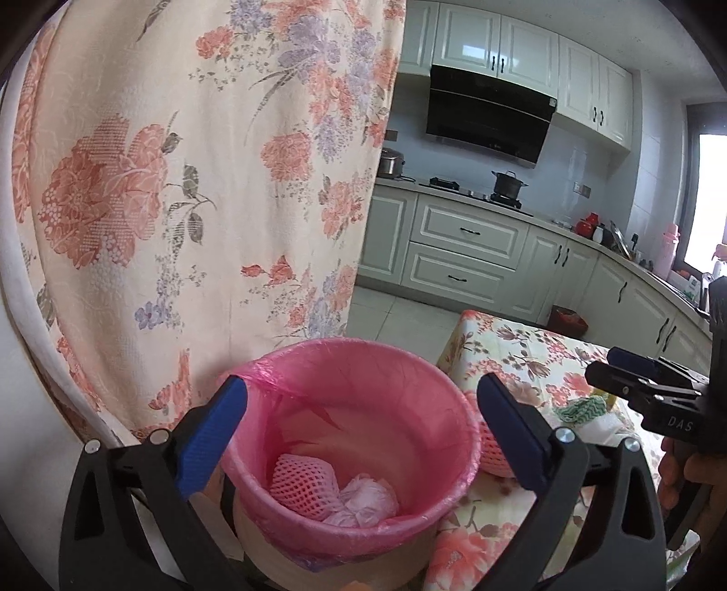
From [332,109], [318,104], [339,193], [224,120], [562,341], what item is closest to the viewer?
[224,120]

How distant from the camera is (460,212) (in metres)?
1.615

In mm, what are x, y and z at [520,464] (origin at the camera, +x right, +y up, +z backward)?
(51, -53, -68)

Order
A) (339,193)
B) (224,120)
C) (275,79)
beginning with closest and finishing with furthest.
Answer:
(224,120) → (275,79) → (339,193)

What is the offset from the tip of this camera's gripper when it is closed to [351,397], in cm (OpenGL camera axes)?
(-1.4, -10.1, -24.5)

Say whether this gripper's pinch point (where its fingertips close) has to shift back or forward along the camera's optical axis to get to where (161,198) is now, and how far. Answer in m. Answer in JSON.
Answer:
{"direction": "forward", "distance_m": 0.024}

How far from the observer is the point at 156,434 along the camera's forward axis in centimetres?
6.3

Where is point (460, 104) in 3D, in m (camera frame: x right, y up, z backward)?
(0.703, 1.380, -1.546)

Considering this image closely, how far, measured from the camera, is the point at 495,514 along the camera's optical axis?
0.211 meters

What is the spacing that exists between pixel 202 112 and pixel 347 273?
0.527m

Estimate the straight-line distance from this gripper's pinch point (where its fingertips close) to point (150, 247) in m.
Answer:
0.161

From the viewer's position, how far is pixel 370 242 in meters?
1.879

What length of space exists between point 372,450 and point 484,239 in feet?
5.227

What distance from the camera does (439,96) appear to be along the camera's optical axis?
5.080 feet

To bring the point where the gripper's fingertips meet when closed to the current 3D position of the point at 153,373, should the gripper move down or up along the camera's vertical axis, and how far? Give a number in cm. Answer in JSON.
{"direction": "down", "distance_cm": 2.1}

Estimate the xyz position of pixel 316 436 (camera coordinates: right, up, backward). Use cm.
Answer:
(-6.8, -20.5, -38.3)

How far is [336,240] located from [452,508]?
50.1 cm

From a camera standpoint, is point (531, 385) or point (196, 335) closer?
point (196, 335)

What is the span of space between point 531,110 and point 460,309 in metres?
1.555

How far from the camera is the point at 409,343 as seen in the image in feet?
4.997

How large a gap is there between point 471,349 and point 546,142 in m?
2.181

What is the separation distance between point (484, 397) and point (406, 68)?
7.026ft

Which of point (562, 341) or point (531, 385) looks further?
point (562, 341)

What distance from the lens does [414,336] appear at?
1589 millimetres

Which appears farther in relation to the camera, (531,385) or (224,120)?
(531,385)

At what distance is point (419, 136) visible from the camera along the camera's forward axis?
1.938 meters

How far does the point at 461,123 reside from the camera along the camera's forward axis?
1673mm
